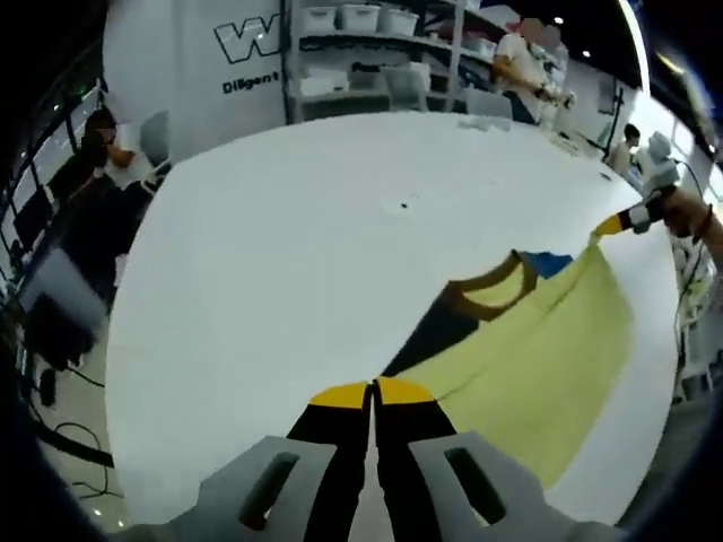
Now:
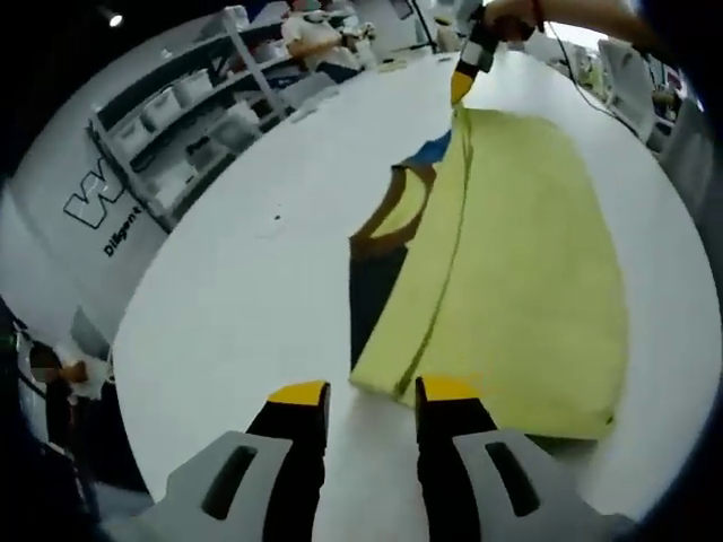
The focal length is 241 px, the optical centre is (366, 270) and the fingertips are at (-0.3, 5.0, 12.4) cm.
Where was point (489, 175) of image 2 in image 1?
[566, 319]
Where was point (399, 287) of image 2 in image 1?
[453, 350]
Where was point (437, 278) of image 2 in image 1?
[483, 360]
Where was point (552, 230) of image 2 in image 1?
[564, 395]
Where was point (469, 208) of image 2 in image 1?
[536, 332]
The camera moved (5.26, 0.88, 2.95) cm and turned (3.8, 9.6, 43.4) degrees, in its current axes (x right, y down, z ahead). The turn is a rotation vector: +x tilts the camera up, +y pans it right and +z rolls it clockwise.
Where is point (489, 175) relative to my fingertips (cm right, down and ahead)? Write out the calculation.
In image 1: (566, 319)
Lens distortion: too large to triangulate
Depth by eye ≈ 20.7 cm
Right of the camera ≈ 12.5 cm
Down from the camera ≈ -9.6 cm
Offset = (right, down, depth) - fingertips = (12.5, -9.6, 20.7) - (-0.3, 5.0, 12.4) = (12.8, -14.6, 8.3) cm
If I closed now, would that point be between the fingertips? no
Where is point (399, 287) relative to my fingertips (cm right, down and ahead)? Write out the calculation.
In image 1: (453, 350)
Lens distortion: too large to triangulate
Depth by eye ≈ 16.8 cm
Right of the camera = (x - centre x) × depth / focal length = (399 - 366) × 16.8 / 241 = 2.3 cm
Down from the camera = (y - centre y) × depth / focal length = (287 - 270) × 16.8 / 241 = 1.2 cm
Offset = (right, down, depth) - fingertips = (2.3, 1.2, 16.8) - (-0.3, 5.0, 12.4) = (2.6, -3.8, 4.4) cm
If I closed now, would that point be between the fingertips? no
